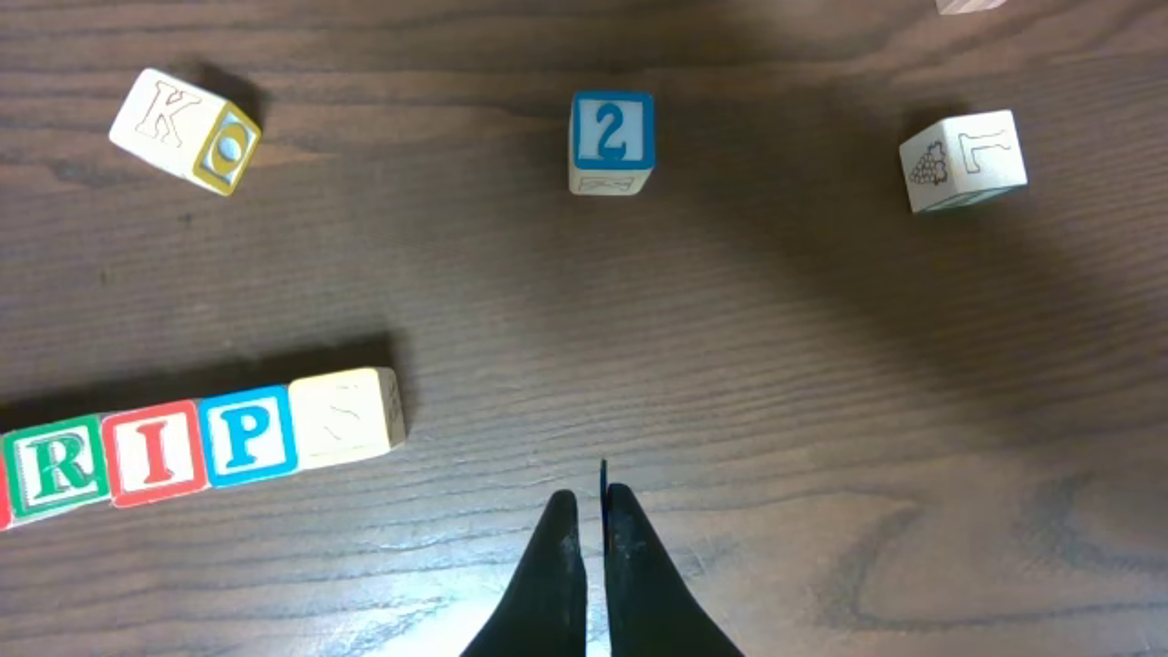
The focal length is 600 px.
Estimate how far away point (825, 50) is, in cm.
25.8
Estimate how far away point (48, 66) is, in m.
0.231
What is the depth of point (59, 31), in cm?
23.2
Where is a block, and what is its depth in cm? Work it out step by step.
Pixel: (179, 126)
Endpoints: (166, 171), (206, 91)
Apparent size = sqrt((206 - 166)**2 + (171 - 91)**2) = 89 px
Real size ~ 3.1 cm
Distance from the camera = focal length * real size / apparent size = 600 * 3.1 / 89 = 20.9 cm
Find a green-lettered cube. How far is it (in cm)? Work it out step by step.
Pixel: (55, 457)
Endpoints: (48, 425), (65, 509)
Apparent size = sqrt((65 - 48)**2 + (509 - 425)**2) = 86 px
Real size ~ 2.8 cm
Distance from the camera = focal length * real size / apparent size = 600 * 2.8 / 86 = 19.5 cm
